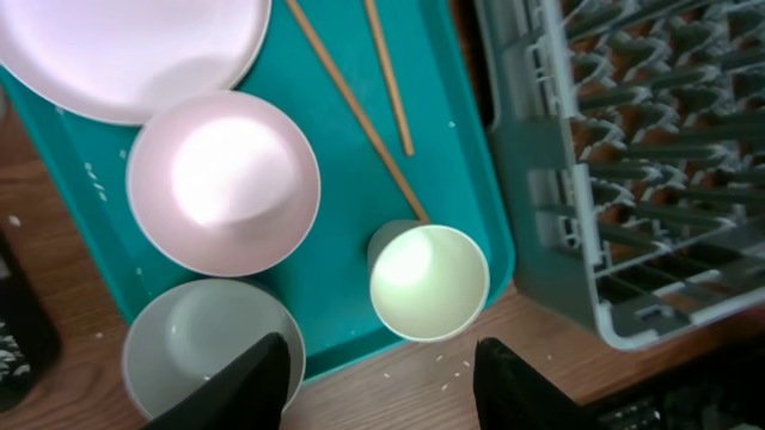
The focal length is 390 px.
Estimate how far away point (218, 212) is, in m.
0.292
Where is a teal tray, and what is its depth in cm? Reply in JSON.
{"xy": [317, 282], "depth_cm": 31.9}
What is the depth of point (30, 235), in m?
0.280
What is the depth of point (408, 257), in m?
0.292
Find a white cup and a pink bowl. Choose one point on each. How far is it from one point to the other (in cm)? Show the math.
White cup: at (428, 268), depth ≈ 28.2 cm
Pink bowl: at (224, 186), depth ≈ 29.0 cm
Offset in the image plane ≈ 16.3 cm
Depth offset = 29.0 - 28.2 = 0.8 cm
Total distance = √(offset in the image plane² + depth offset²) = √(16.3² + 0.8²) = 16.3 cm
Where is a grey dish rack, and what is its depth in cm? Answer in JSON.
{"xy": [625, 130], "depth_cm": 33.4}
